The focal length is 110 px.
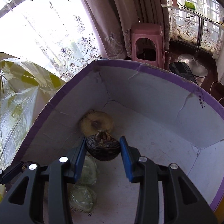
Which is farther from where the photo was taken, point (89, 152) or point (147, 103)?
point (147, 103)

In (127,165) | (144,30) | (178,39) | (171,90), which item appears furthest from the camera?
(178,39)

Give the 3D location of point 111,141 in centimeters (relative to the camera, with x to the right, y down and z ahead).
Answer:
(0.0, 3.1, 10.9)

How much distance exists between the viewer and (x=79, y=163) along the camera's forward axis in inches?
3.12

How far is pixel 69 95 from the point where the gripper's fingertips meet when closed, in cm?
9.1

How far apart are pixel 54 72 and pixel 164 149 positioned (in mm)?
930

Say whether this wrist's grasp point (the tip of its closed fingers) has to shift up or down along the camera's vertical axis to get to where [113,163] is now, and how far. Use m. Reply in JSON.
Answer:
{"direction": "down", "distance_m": 0.059}

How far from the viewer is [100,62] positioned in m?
0.156

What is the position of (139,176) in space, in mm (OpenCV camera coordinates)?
(21, 47, 66)

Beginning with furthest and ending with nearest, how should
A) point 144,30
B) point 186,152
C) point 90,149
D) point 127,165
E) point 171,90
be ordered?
point 144,30 → point 186,152 → point 171,90 → point 90,149 → point 127,165

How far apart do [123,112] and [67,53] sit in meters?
0.859

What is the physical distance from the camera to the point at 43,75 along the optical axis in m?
0.298

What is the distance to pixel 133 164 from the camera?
74 millimetres

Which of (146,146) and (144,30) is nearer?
(146,146)

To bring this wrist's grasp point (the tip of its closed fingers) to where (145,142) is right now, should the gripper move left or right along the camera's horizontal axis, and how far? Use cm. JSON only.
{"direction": "right", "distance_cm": 7.4}

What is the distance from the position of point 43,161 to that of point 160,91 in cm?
24.3

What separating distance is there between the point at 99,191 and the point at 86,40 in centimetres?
103.0

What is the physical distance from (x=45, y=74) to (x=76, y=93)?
256 millimetres

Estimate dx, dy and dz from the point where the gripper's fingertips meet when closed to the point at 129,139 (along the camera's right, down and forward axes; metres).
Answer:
(0.044, 0.014, 0.072)

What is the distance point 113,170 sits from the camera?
17.9cm

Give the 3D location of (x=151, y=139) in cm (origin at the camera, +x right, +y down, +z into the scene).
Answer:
(7.6, 5.1, 19.0)

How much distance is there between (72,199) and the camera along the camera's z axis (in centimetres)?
13.3

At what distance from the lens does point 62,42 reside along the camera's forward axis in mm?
659

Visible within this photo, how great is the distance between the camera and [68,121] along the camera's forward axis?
179 millimetres

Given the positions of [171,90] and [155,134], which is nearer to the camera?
[171,90]

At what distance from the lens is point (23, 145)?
0.383 feet

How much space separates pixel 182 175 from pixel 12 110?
12.91 inches
